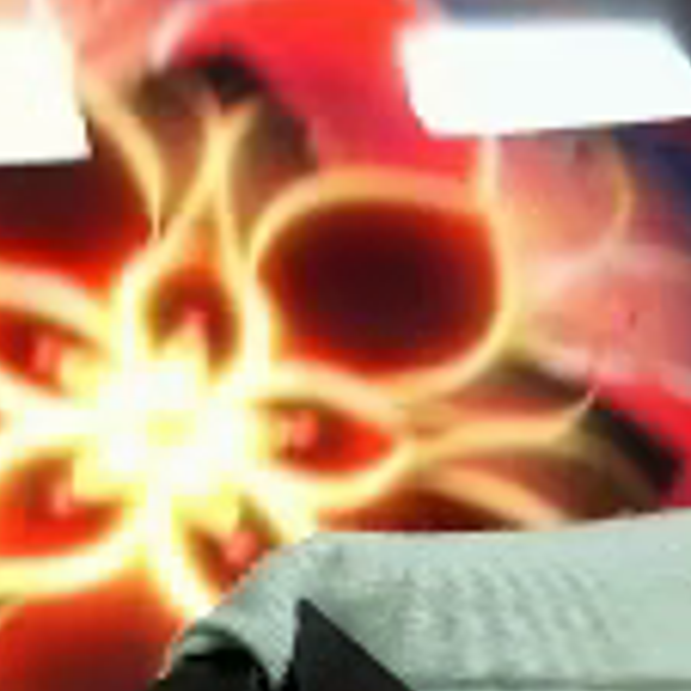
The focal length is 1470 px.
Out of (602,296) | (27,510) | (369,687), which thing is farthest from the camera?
(602,296)

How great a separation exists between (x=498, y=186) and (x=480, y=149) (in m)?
0.03

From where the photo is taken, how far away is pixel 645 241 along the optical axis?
0.91m

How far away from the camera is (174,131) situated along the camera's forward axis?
804 millimetres

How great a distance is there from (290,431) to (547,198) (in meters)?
0.27

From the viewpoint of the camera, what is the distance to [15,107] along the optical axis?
767 mm

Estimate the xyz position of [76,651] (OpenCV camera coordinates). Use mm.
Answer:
(-111, 126, 597)

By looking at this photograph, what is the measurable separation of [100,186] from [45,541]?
0.703 feet

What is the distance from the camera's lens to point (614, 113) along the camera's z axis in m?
0.97

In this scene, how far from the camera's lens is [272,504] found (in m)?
0.68

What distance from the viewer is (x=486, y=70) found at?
94.8cm

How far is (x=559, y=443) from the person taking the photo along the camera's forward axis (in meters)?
0.78

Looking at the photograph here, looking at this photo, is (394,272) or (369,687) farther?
(394,272)

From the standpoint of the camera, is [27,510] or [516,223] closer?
[27,510]

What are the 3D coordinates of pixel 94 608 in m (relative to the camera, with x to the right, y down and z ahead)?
(-0.106, 0.111, 0.611)

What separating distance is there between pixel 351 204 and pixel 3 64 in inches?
7.98

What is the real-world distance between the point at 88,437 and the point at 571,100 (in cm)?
44.8

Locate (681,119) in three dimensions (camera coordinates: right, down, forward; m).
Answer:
(0.223, -0.150, 1.001)

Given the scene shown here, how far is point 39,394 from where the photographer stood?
0.67m

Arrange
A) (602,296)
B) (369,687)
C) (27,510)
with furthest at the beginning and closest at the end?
(602,296) → (27,510) → (369,687)

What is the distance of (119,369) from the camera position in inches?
27.24

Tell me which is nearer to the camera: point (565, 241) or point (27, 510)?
point (27, 510)
